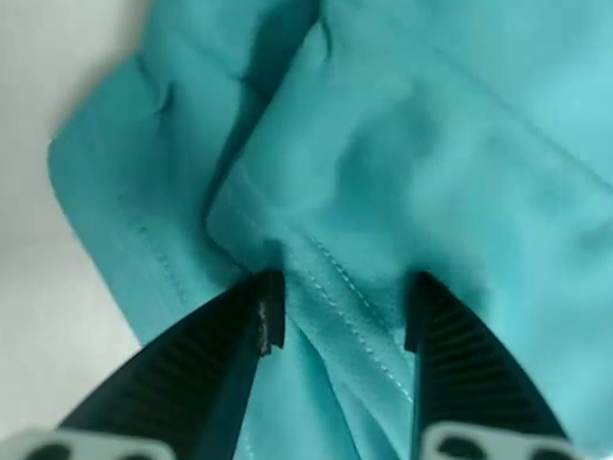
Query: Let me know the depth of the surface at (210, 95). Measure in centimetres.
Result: 11.2 cm
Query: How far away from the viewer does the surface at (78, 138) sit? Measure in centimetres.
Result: 11.5 cm
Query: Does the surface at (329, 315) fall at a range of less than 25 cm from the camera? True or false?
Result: true
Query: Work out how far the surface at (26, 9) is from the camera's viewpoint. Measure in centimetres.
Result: 10.5 cm
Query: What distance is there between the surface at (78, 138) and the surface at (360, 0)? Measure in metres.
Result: 0.067 m
